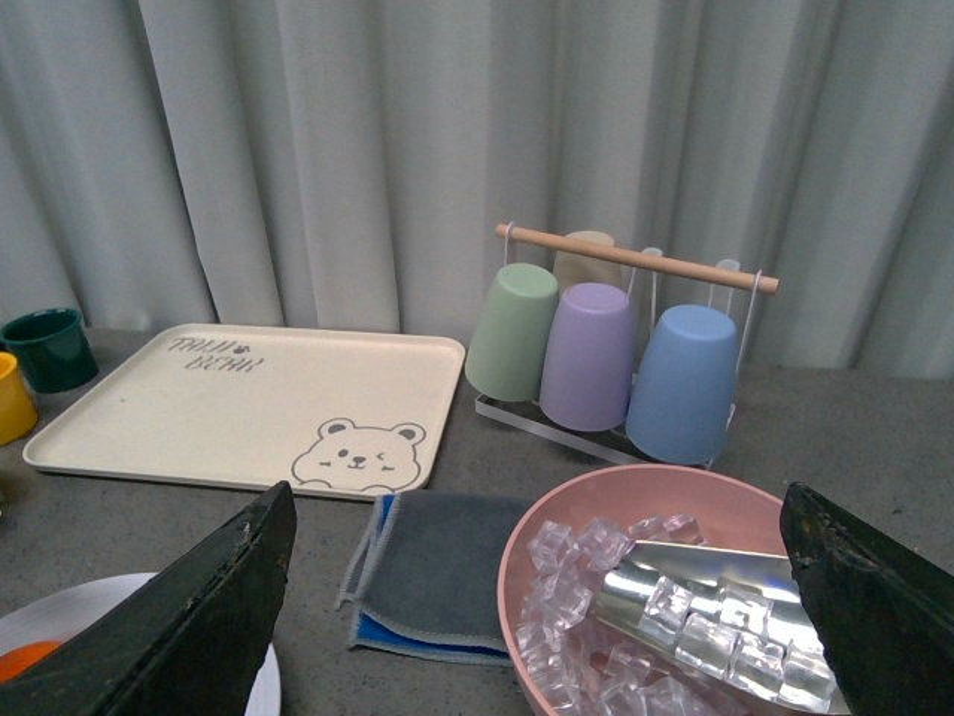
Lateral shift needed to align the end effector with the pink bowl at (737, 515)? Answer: That's 15.4 centimeters right.
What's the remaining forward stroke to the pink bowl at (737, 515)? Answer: 19.9 centimeters ahead.
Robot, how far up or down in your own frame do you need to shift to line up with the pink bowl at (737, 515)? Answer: 19.8 centimeters down.
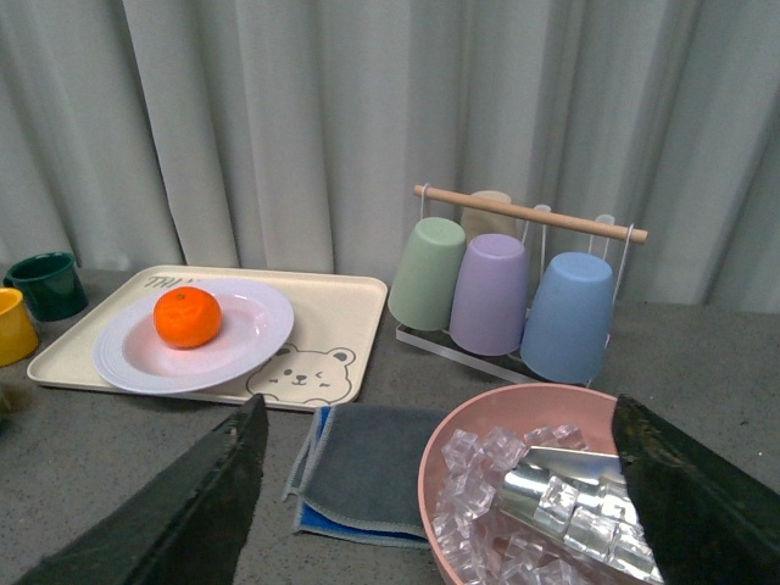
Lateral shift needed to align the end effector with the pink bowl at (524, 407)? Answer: That's 9.6 centimeters right.
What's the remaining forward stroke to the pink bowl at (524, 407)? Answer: 21.1 centimeters ahead.
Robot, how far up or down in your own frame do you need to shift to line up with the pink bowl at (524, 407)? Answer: 19.5 centimeters down.
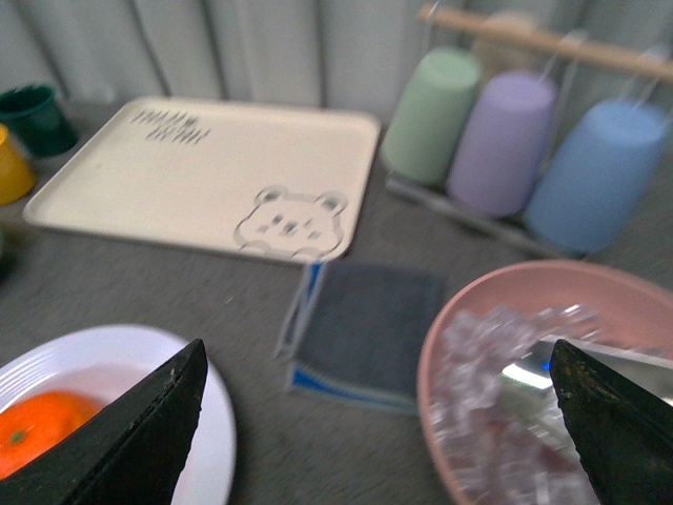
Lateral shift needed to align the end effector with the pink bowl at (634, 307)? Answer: That's 19.4 centimeters right.
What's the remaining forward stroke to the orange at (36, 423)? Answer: 10.3 centimeters ahead.
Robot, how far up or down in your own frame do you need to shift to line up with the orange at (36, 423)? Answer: 15.9 centimeters down.
